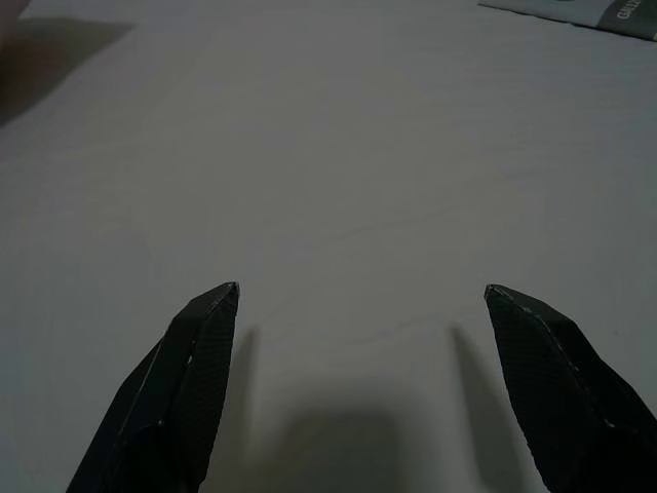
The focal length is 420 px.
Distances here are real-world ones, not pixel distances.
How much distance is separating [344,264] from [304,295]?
0.023 metres

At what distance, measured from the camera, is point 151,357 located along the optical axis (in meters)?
0.076

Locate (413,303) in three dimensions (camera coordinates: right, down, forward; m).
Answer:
(0.034, 0.025, 0.167)

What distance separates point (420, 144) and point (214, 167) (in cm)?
11.5

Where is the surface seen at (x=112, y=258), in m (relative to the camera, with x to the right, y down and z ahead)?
(-0.098, 0.007, 0.189)

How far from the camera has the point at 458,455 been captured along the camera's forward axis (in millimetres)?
130

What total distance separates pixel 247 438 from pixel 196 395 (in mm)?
67

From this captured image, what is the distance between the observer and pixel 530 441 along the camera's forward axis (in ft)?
0.275

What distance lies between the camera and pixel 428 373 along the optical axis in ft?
0.488

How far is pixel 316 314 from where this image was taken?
0.163 metres

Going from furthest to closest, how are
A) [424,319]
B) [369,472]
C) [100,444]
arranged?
[424,319]
[369,472]
[100,444]

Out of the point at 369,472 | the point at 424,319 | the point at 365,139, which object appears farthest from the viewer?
the point at 365,139

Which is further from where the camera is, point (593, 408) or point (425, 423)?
point (425, 423)

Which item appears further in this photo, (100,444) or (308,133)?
(308,133)

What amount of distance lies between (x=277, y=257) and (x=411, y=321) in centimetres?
6.4

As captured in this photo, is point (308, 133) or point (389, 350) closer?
point (389, 350)

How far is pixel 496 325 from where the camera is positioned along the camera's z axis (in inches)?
4.10

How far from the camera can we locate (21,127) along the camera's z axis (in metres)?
0.279

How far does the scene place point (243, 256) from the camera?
0.612 feet

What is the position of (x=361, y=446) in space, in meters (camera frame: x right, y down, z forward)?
(0.011, 0.065, 0.132)

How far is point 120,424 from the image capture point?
6.4cm

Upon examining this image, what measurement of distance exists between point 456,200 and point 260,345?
11.6 centimetres

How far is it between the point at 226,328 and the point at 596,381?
2.95 inches
